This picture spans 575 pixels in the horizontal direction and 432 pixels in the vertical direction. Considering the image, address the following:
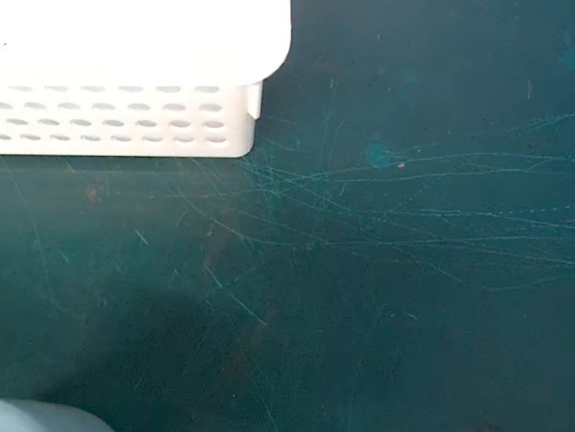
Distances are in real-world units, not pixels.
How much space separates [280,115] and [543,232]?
0.134 meters

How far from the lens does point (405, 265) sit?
0.261m

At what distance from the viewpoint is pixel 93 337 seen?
0.236 meters

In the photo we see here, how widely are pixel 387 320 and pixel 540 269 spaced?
0.243ft

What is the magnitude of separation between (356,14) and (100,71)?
16.6 cm

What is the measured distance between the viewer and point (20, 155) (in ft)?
0.854

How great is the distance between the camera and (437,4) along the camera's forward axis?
311 mm

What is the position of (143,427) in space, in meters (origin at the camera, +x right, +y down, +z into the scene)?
(-0.063, 0.084, 0.226)

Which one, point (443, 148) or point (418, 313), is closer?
point (418, 313)

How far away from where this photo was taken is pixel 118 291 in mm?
243

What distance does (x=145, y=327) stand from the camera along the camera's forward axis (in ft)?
0.786

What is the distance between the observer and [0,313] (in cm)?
23.5

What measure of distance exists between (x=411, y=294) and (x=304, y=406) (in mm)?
68

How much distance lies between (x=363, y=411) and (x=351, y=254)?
0.210 feet

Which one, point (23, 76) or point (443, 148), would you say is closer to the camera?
point (23, 76)

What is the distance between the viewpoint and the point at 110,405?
22.7cm

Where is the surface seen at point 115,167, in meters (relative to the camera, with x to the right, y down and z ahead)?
(-0.090, -0.024, 0.262)

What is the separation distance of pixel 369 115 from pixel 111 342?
16.6 cm

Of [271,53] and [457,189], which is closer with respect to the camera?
[271,53]

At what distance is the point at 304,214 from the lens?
0.264 m

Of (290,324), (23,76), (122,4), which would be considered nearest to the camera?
(23,76)

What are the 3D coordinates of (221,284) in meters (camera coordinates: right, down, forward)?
(-0.032, 0.029, 0.249)

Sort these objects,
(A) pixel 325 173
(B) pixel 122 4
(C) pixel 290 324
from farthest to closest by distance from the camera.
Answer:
(B) pixel 122 4 → (A) pixel 325 173 → (C) pixel 290 324
